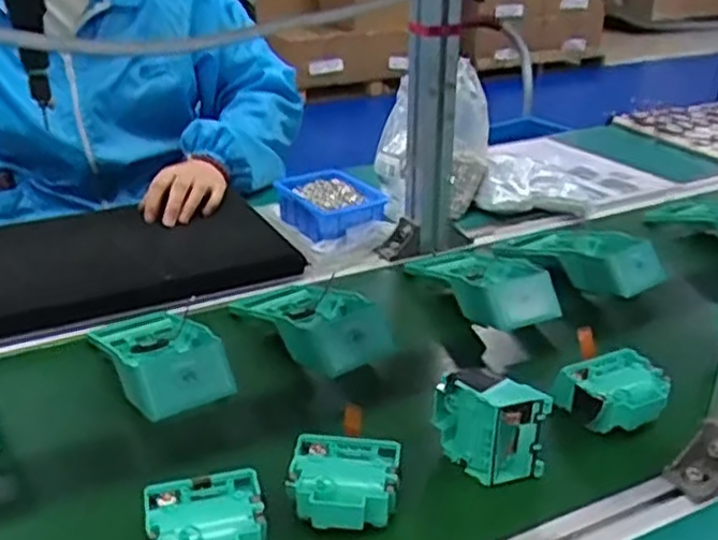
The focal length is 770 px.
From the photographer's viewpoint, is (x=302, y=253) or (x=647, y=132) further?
(x=647, y=132)

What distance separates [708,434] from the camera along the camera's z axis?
561 mm

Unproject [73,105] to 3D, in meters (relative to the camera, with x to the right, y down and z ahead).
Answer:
(-0.378, -0.217, 1.011)

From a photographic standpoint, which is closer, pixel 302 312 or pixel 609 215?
pixel 302 312

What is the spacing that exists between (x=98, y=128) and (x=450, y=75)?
0.493m

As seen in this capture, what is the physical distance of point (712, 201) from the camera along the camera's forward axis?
100.6 cm

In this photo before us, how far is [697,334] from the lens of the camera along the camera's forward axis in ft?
2.457

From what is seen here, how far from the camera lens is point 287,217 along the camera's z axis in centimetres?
96.3

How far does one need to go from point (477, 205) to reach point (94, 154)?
510mm

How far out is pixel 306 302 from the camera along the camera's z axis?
2.490 feet

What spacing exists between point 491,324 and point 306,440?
26.9 centimetres

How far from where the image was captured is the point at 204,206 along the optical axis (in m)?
0.935

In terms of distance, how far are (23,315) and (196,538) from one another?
0.384 metres

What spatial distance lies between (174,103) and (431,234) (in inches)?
17.68

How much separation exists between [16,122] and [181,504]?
0.708 m

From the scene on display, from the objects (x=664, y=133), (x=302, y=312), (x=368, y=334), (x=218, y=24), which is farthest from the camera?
(x=664, y=133)

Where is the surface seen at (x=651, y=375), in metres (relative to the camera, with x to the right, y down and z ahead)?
(0.238, 0.085, 0.625)

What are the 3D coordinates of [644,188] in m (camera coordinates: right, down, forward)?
(0.391, -0.112, 1.054)

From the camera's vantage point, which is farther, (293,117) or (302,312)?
(293,117)

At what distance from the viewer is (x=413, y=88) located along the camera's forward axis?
850 millimetres

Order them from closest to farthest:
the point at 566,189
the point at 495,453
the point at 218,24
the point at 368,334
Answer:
the point at 495,453
the point at 368,334
the point at 566,189
the point at 218,24

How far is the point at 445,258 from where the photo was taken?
846 mm

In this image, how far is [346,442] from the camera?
544 mm
